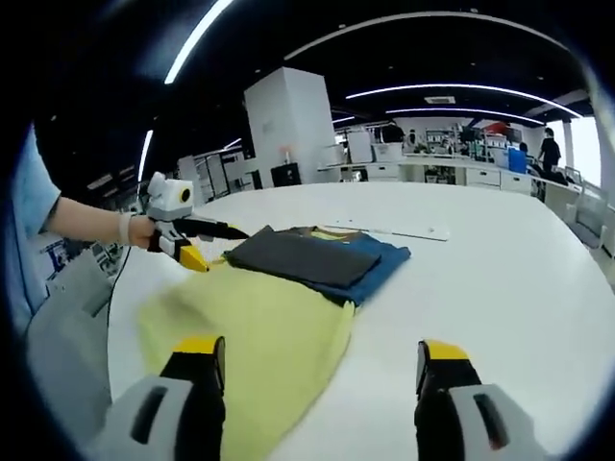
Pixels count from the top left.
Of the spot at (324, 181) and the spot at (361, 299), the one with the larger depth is the spot at (324, 181).
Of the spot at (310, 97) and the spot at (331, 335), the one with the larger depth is the spot at (310, 97).
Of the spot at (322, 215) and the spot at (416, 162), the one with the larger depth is the spot at (416, 162).
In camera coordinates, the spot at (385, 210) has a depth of 0.53 m.
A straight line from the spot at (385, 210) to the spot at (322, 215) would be 0.18 m long.
